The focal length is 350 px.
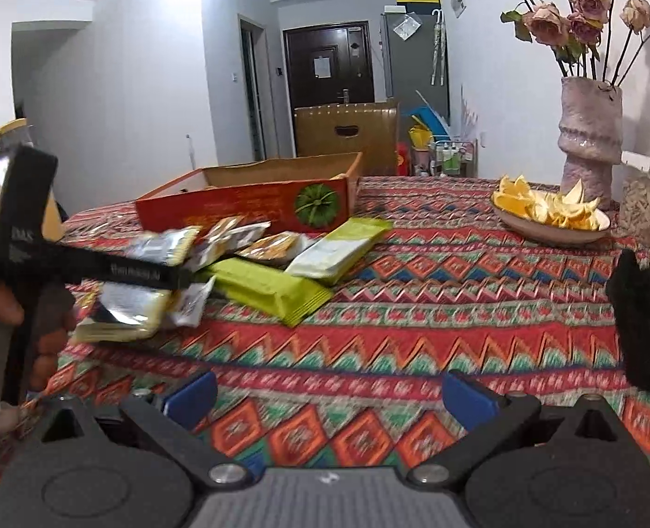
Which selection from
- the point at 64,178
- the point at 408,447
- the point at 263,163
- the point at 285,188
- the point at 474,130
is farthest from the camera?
the point at 64,178

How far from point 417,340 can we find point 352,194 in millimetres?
260

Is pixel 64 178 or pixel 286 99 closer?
pixel 64 178

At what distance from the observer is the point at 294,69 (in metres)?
4.36

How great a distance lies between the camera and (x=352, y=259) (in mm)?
338

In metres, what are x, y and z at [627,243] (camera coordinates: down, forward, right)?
(-0.040, 0.342, 0.416)

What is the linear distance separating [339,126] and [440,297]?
1116 millimetres

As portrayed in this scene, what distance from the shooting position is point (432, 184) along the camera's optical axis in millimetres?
638

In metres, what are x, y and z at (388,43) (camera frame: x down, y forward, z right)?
(-1.952, 2.561, 0.539)

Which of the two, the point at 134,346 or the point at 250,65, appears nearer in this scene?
the point at 134,346

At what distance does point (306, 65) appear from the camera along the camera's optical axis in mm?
4309

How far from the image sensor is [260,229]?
17.15 inches

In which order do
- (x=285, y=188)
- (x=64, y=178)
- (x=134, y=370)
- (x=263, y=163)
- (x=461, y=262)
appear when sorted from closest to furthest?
(x=134, y=370) < (x=461, y=262) < (x=285, y=188) < (x=263, y=163) < (x=64, y=178)

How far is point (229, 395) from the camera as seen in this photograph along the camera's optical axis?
20.4 cm

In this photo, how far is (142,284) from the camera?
0.21 metres

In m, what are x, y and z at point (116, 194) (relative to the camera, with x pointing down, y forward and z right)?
(-0.776, 3.138, -2.198)

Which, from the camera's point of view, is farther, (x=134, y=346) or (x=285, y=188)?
(x=285, y=188)

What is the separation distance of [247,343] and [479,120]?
1.98 meters

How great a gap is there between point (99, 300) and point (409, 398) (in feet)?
0.87

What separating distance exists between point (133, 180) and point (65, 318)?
3.46 meters

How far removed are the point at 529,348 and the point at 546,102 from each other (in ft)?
3.39

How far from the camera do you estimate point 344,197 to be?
0.42m

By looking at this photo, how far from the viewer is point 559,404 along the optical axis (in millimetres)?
161
